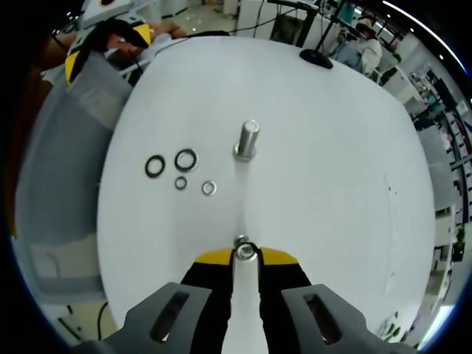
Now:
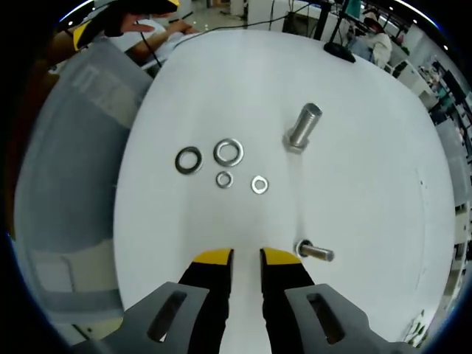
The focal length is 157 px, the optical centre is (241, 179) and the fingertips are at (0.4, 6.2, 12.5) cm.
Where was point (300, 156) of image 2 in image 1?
[247, 165]
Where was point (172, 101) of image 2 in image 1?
[147, 112]
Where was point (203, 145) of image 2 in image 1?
[167, 154]
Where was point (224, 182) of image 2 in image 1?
[181, 185]
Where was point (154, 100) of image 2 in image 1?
[132, 110]
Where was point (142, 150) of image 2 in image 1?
[120, 155]
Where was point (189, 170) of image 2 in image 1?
[155, 175]
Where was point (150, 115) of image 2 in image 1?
[128, 124]
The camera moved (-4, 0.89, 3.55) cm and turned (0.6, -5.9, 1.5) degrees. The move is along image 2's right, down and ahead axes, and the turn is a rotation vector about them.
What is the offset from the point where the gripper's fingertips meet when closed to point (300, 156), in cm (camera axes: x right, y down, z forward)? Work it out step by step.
In image 1: (247, 165)
Lens distortion: too large to triangulate
Depth ≈ 17.9 cm
Right of the camera ≈ 7.2 cm
Down from the camera ≈ -2.8 cm
From the fingertips = (right, down, depth) − fingertips = (7.2, -2.8, 17.9) − (0.4, 6.2, 12.5) = (6.8, -9.0, 5.4) cm
If I closed now, would that point be between the fingertips? no
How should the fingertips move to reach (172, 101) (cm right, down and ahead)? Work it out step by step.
In image 1: (147, 112)
Lens distortion: too large to triangulate
Depth ≈ 20.7 cm
Right of the camera ≈ -10.7 cm
Down from the camera ≈ -12.3 cm
From the fingertips = (right, down, depth) − fingertips = (-10.7, -12.3, 20.7) − (0.4, 6.2, 12.5) = (-11.1, -18.5, 8.2) cm
If I closed now, would that point be between the fingertips? no
